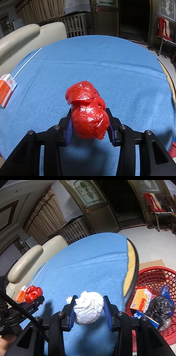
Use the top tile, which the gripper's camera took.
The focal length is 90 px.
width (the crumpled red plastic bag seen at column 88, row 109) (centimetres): 4.1
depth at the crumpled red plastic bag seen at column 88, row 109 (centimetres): 8.5
